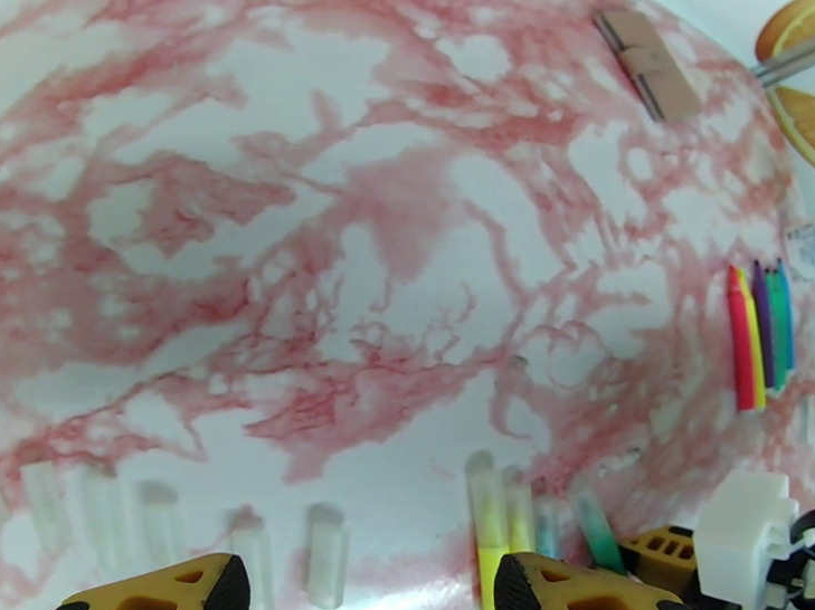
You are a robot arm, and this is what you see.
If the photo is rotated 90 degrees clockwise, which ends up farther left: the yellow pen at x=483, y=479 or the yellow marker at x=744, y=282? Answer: The yellow pen
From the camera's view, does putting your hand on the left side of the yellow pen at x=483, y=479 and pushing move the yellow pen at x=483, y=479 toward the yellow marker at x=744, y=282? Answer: Yes
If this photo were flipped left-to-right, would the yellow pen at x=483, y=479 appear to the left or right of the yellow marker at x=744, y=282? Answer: Right
